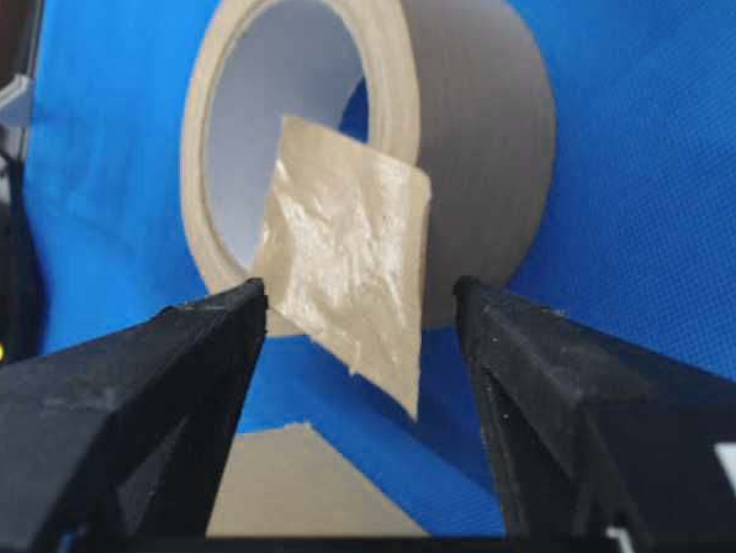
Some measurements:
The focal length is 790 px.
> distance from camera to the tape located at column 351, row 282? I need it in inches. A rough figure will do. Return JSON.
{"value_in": 7}
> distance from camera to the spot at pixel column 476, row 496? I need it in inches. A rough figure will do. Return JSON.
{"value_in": 8}
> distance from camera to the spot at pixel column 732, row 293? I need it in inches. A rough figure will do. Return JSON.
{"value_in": 6}
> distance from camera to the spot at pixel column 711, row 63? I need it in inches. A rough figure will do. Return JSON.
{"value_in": 6}
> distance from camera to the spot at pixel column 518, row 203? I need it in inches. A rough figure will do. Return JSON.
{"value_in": 8}
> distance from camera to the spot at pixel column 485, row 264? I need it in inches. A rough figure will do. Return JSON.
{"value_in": 8}
